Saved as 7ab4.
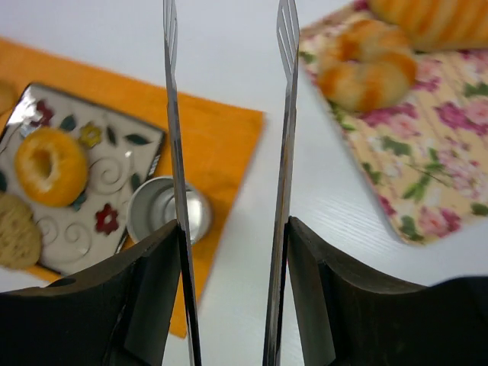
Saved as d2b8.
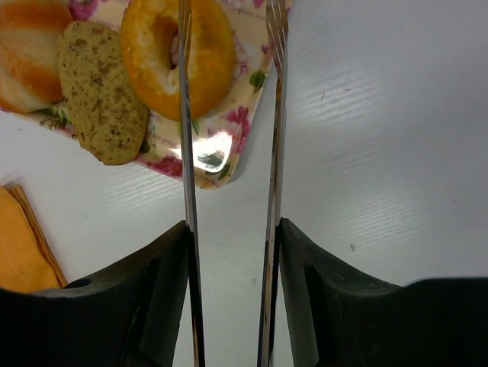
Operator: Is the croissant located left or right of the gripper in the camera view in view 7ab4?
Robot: right
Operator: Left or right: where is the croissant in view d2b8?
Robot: left
